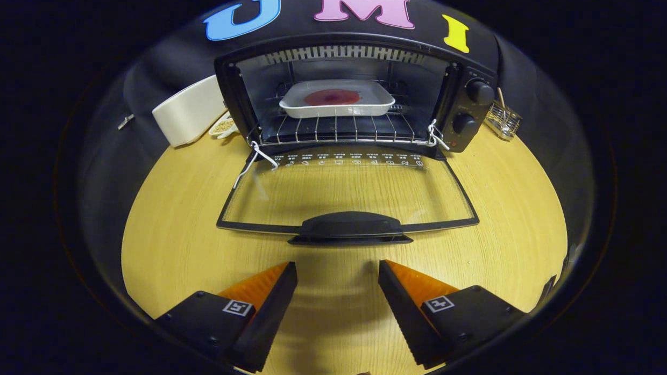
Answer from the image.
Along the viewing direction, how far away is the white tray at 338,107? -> 18.7 cm.
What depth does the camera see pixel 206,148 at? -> Somewhere near 30.1 cm.
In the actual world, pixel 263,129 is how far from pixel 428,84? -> About 24.7 cm, straight-line.
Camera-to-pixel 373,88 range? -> 23.7 cm, roughly.
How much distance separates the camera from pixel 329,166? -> 24.2 cm, roughly.
